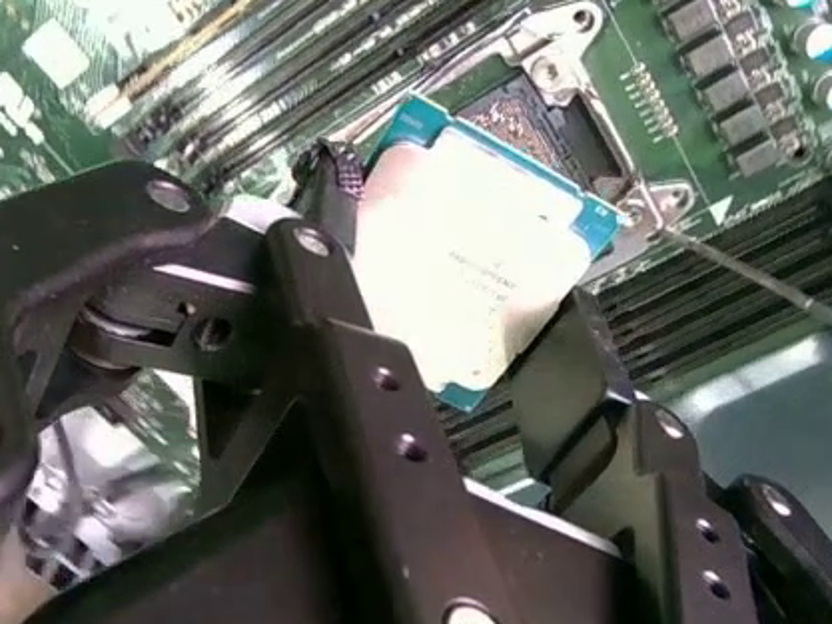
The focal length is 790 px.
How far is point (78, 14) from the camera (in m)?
0.20
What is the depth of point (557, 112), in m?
0.20
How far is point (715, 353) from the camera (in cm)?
24.0
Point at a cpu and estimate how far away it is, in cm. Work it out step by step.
Position in the image: (473, 258)
Edge pixels: (360, 200), (550, 317)
Apparent size = sqrt((550 - 360)**2 + (317 - 200)**2) = 223 px
Actual size ~ 4.4 cm
Depth = focal length * actual size / apparent size = 790 * 4.4 / 223 = 15.6 cm
